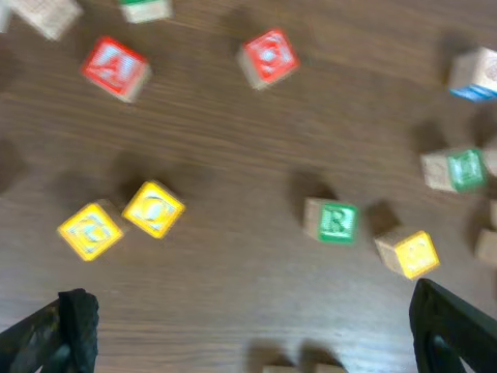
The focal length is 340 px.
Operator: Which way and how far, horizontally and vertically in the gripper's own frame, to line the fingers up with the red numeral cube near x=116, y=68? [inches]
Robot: 3.4 in left, 1.7 in up
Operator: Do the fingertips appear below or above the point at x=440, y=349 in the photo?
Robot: above
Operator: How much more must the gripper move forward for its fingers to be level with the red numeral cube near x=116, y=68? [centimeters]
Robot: 16.8 cm
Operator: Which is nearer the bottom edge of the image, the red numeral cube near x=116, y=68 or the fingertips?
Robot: the fingertips
